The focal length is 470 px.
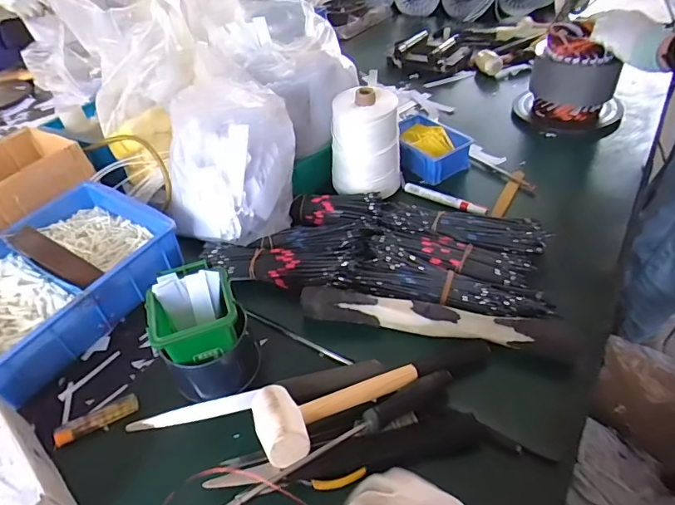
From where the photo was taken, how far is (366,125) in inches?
27.48

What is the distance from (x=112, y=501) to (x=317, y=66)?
0.590 meters

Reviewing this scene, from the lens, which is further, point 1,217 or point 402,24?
point 402,24

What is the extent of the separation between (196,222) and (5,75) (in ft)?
3.882

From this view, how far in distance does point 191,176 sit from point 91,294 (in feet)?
0.664

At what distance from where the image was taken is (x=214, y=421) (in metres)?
0.512

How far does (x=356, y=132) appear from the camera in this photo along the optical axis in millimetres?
710

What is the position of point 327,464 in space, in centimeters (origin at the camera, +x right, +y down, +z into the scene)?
(-0.9, 20.7, 46.0)

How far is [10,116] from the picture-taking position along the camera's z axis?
4.006 feet

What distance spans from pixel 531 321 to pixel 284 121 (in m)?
0.411

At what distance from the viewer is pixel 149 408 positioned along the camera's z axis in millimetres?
534

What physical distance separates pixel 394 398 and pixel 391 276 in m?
0.168

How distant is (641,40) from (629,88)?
0.295 metres

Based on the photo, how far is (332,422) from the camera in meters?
0.483

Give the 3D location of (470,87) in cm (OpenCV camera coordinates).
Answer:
(32.0, -39.8, 113.8)

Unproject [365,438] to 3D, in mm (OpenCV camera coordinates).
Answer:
(28, 186, 474)

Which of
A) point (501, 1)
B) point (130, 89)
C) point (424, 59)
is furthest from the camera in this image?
point (501, 1)

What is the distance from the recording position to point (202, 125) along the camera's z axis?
0.664m

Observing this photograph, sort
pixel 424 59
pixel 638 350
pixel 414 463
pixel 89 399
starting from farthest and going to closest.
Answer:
pixel 424 59 → pixel 638 350 → pixel 89 399 → pixel 414 463

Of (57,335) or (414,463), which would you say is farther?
(57,335)

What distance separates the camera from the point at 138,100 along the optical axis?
76.3 centimetres

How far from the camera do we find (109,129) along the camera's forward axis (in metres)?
0.781

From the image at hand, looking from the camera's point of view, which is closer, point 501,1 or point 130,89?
point 130,89
